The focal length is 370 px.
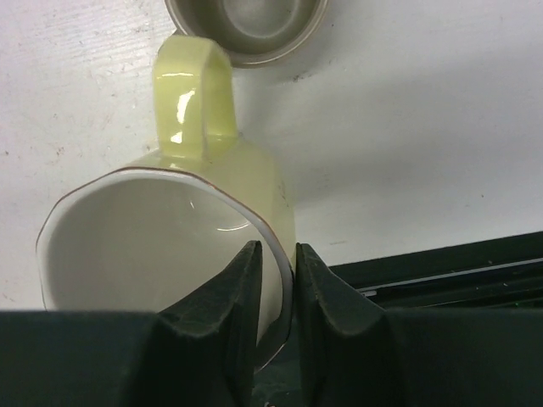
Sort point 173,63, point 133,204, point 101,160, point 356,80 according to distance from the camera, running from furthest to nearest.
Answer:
point 101,160, point 356,80, point 133,204, point 173,63

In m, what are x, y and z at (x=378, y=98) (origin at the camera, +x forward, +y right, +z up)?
(0.200, 0.059, 0.058)

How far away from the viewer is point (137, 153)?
8.71 inches

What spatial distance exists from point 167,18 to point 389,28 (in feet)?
0.380

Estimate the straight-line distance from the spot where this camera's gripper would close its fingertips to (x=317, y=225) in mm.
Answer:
83

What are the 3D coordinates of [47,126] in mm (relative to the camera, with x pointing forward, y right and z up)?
(220, -132, 45)

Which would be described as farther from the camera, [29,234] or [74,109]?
[29,234]

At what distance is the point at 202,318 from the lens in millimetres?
74

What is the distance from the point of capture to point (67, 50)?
20.4 centimetres

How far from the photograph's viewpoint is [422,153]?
0.208m

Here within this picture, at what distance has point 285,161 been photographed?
21.6 cm

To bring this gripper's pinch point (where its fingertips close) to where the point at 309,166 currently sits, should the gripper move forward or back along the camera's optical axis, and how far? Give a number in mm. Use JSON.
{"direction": "forward", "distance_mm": 66}

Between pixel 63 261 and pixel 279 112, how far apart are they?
13.2 cm

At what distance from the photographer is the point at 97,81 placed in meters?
0.208

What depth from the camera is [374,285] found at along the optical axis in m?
0.241

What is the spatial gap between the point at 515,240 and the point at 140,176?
223 millimetres

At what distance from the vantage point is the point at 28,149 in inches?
8.86

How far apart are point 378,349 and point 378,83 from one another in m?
0.185

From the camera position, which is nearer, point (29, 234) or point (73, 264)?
point (73, 264)

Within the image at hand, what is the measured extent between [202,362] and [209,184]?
0.069 m

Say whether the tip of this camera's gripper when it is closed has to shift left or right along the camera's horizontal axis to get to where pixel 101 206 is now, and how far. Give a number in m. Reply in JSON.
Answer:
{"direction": "left", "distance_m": 0.061}

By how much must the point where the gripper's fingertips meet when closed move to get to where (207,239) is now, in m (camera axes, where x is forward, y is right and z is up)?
(0.036, -0.034, 0.000)

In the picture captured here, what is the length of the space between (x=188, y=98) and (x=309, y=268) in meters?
0.062

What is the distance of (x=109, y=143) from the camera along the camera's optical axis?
0.722 feet

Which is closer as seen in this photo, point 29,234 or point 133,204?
point 133,204

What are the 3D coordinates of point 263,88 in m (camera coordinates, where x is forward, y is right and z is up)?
(0.203, -0.004, 0.063)

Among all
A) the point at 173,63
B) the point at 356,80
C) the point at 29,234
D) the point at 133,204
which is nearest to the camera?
the point at 173,63
